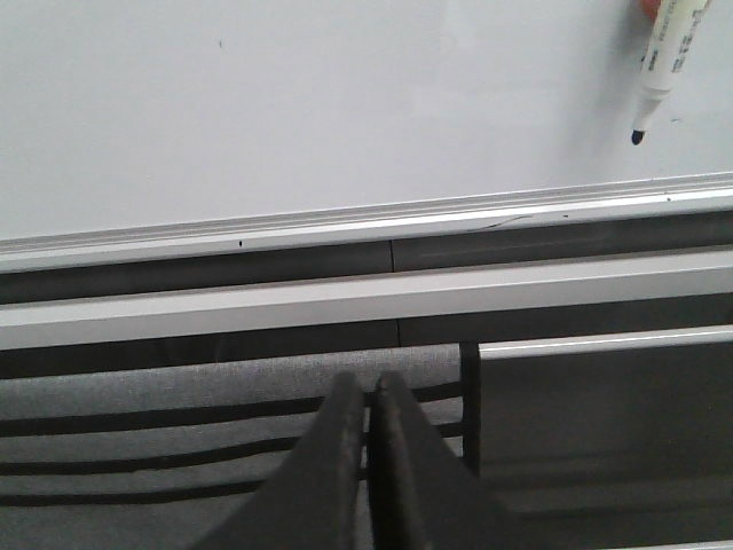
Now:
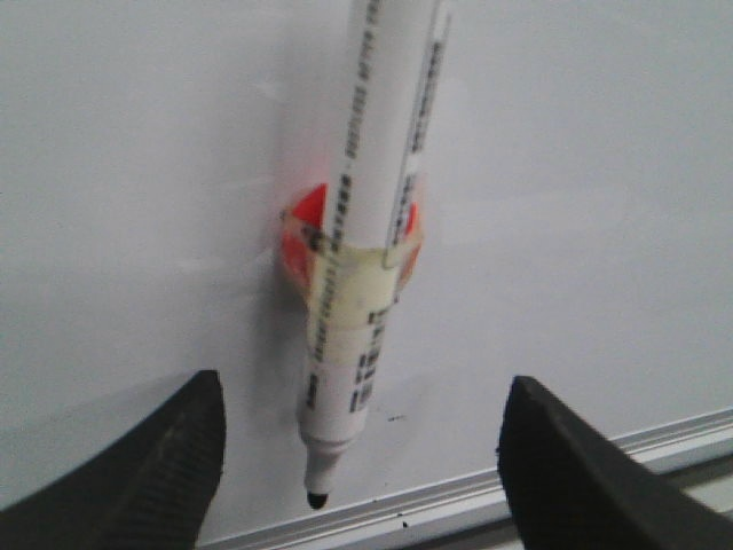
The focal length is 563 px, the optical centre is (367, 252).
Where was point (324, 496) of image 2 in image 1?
[642, 133]
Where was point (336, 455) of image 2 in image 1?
[658, 101]
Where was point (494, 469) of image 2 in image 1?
[731, 172]
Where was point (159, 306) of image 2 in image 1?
[567, 25]
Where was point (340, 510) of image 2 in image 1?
[628, 182]
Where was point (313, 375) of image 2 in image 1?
[655, 50]
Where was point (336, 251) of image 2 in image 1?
out of view
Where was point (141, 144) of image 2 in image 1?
out of view
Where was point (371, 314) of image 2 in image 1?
[694, 11]
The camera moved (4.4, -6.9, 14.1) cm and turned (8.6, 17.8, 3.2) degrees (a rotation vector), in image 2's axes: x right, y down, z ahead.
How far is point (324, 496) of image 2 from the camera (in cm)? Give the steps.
Match in image 1: (642, 133)
Lens distortion: small
Without the rotation = (642, 133) rotated by (-8.6, -17.8, -3.2) degrees = (441, 218)
Disparity in y = 218 - 496 = -278 px
Pixels from centre = 218 - 252 = -34 px
Depth = (focal length * move down - pixels from centre * move ahead) / disparity = (563 * (-6.9) - (-34) * 14.1) / (-278) = (-3884.7 - (-479.4)) / (-278) = -3405.3 / (-278) = 12.2 cm
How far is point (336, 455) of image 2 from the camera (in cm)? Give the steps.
Match in image 1: (658, 101)
Lens distortion: small
Without the rotation = (658, 101) rotated by (-8.6, -17.8, -3.2) degrees = (451, 190)
Disparity in y = 190 - 455 = -265 px
Pixels from centre = 190 - 252 = -62 px
Depth = (focal length * move down - pixels from centre * move ahead) / disparity = (563 * (-6.9) - (-62) * 14.1) / (-265) = (-3884.7 - (-874.2)) / (-265) = -3010.5 / (-265) = 11.4 cm
